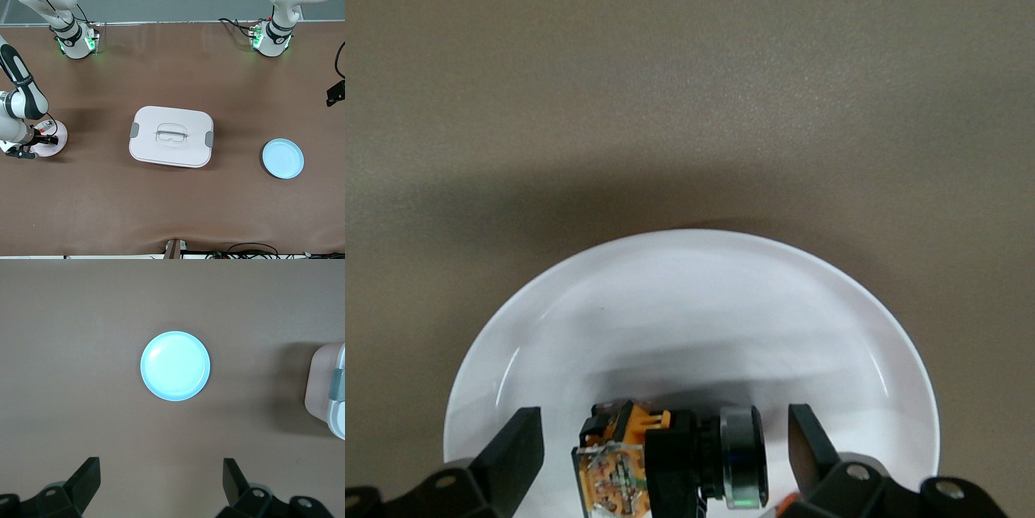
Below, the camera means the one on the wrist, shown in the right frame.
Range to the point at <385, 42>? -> Depth: 5.4 in.
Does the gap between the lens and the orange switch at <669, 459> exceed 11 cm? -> yes
